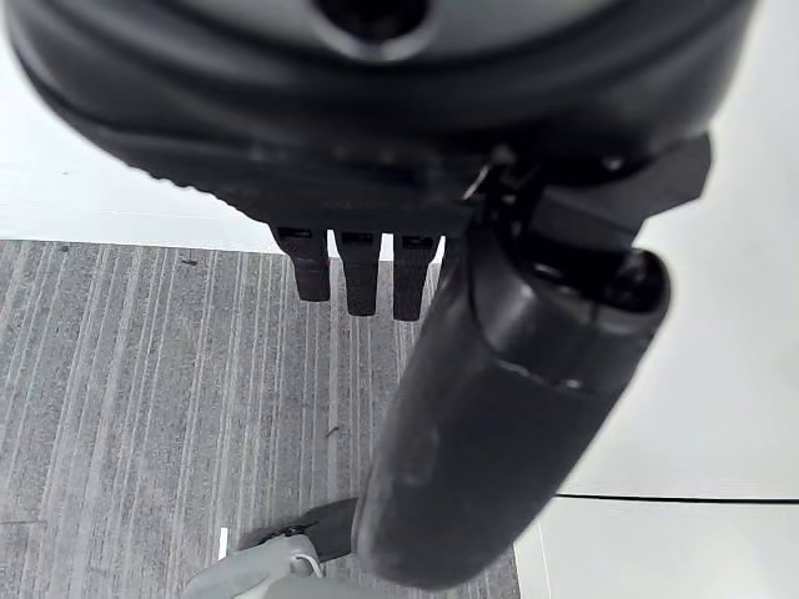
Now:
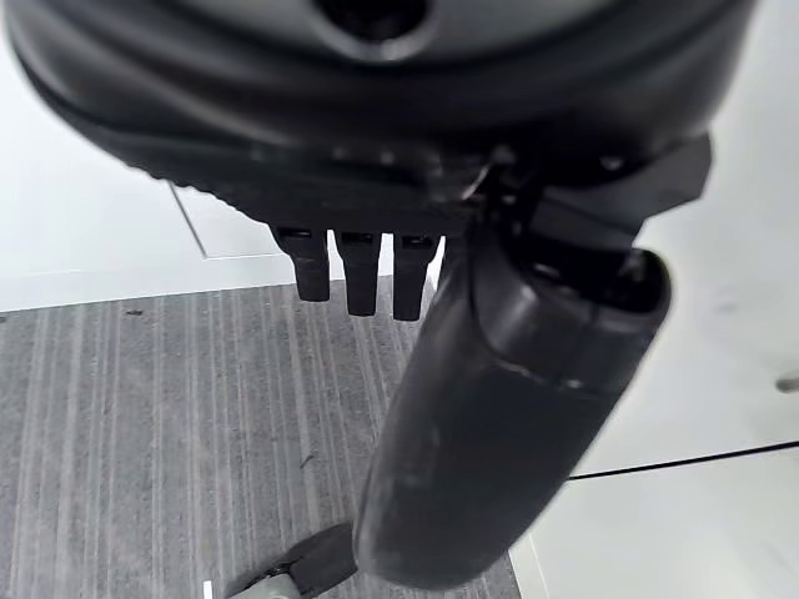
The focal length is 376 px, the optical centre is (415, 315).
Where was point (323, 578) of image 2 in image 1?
[333, 546]
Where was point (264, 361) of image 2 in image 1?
[304, 328]
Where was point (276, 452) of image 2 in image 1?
[304, 418]
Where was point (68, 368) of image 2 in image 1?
[122, 305]
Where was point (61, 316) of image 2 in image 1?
[120, 254]
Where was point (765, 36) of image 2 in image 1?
out of view
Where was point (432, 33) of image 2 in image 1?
on the gripper
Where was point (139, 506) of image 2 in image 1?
[171, 445]
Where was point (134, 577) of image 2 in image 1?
[157, 511]
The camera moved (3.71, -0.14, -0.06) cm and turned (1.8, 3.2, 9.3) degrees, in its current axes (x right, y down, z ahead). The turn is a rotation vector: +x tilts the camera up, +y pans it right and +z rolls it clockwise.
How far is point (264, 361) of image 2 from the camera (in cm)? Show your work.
Match in image 1: (304, 328)
Lens distortion: small
With the camera's turn undone = (304, 328) rotated by (-1.8, -3.2, -9.3) degrees = (285, 360)
Shift in x = 285 - 264 = 21 px
Pixels from centre = 285 - 415 = -130 px
Depth = (focal length * move right - pixels from centre * move ahead) / shift = (376 * 3.71 - (-130) * (-0.06)) / 21 = (1394.96 - 7.8) / 21 = 1387.16 / 21 = 66.1 cm
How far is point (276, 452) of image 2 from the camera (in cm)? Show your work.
Match in image 1: (304, 418)
Lens distortion: small
With the camera's turn undone = (304, 418) rotated by (-1.8, -3.2, -9.3) degrees = (299, 451)
Shift in x = 299 - 276 = 23 px
Pixels from centre = 299 - 415 = -116 px
Depth = (focal length * move right - pixels from centre * move ahead) / shift = (376 * 3.71 - (-116) * (-0.06)) / 23 = (1394.96 - 6.96) / 23 = 1388 / 23 = 60.3 cm
